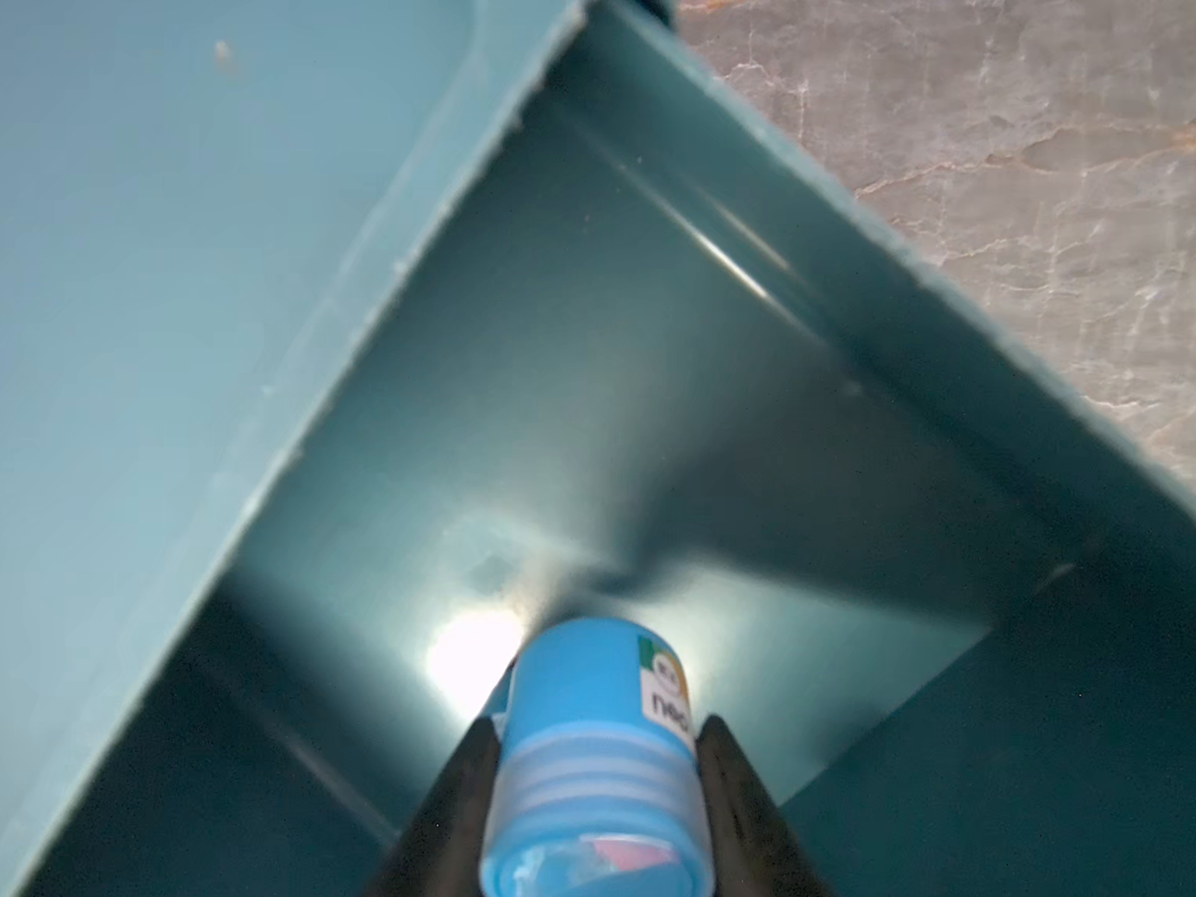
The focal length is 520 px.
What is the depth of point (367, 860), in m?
0.142
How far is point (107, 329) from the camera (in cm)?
7.3
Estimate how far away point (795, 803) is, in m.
0.128
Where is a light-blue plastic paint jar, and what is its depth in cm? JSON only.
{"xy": [595, 837], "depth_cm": 6.6}
